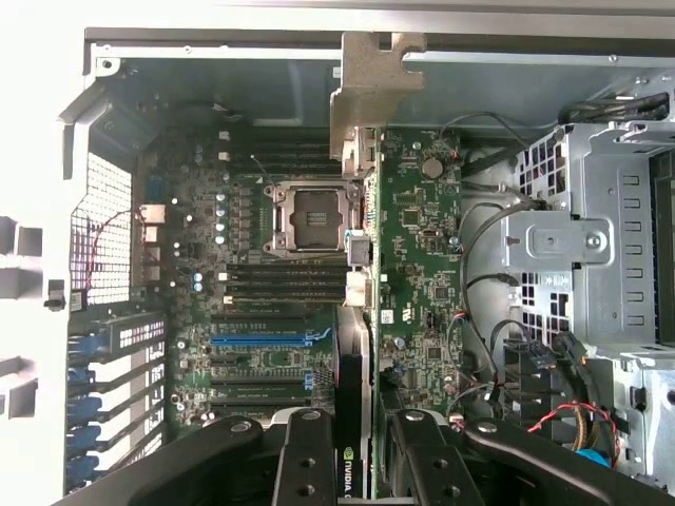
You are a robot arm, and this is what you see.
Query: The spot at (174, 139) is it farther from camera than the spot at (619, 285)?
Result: yes
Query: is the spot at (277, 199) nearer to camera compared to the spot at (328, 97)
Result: no
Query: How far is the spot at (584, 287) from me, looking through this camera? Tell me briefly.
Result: Maybe 0.33 meters.
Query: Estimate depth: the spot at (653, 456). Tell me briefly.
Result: 0.30 meters, roughly.
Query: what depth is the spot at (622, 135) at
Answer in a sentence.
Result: The spot at (622, 135) sits about 0.29 meters away.
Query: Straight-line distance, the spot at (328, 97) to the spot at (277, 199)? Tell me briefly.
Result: ~0.11 meters
